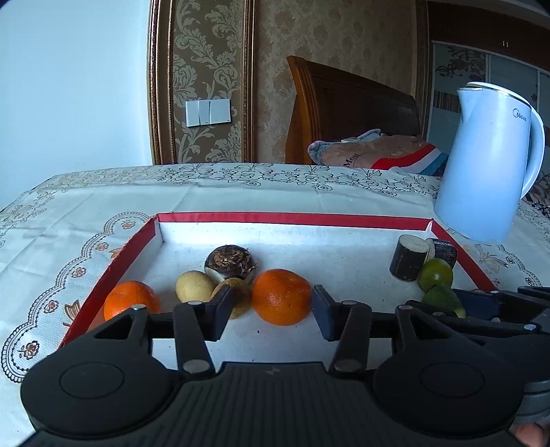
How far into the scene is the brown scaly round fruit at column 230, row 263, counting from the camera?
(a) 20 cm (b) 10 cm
a
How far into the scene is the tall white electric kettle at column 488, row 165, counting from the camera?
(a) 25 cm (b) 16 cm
a
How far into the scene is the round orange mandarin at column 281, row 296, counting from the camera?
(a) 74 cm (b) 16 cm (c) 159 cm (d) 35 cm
b
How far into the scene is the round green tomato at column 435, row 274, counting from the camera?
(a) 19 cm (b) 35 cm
a
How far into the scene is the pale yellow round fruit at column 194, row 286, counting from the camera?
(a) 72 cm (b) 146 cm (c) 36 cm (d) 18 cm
d
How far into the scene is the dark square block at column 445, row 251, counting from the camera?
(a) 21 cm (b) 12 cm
a
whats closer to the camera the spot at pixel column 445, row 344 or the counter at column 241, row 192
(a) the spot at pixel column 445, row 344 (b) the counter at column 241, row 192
a
